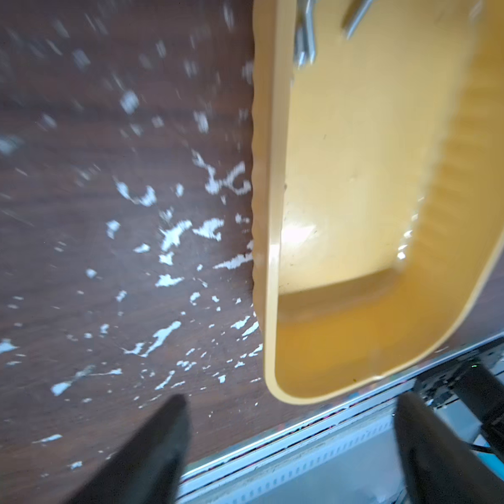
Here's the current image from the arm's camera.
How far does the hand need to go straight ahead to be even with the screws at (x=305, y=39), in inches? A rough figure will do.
4 inches.
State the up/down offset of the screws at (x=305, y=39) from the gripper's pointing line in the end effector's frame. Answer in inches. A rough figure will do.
Up 4 inches.
